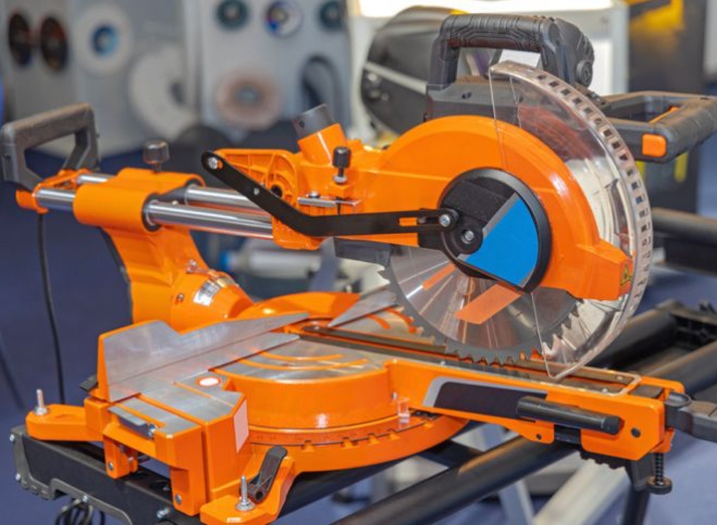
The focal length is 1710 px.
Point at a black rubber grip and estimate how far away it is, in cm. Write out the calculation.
Position in the image: (515, 37)
Edges: (434, 41), (591, 47)
Size in the image = sqrt((591 - 434)^2 + (47 - 41)^2) = 157 px
Actual size ≈ 15.3 cm
Distance from the camera = focal length * actual size / size in the image = 1710 * 15.3 / 157 = 166.6 cm
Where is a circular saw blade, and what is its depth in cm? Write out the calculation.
Position in the image: (543, 307)
Edges: (487, 359), (597, 110)
Size in the image = sqrt((597 - 487)^2 + (359 - 110)^2) = 272 px
Actual size ≈ 26.6 cm
Distance from the camera = focal length * actual size / size in the image = 1710 * 26.6 / 272 = 167.2 cm
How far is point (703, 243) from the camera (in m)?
2.157
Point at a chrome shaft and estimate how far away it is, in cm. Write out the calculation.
Position in the image: (184, 214)
Edges: (38, 190), (270, 220)
Size in the image = sqrt((270 - 38)^2 + (220 - 190)^2) = 234 px
Actual size ≈ 25.4 cm
Distance from the camera = focal length * actual size / size in the image = 1710 * 25.4 / 234 = 185.6 cm
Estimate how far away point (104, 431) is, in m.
1.745
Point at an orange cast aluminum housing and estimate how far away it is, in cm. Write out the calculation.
Position in the image: (429, 179)
Edges: (220, 150), (630, 259)
Size in the image = sqrt((630 - 220)^2 + (259 - 150)^2) = 424 px
Actual size ≈ 41.7 cm
Distance from the camera = focal length * actual size / size in the image = 1710 * 41.7 / 424 = 168.2 cm
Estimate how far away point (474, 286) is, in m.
1.715
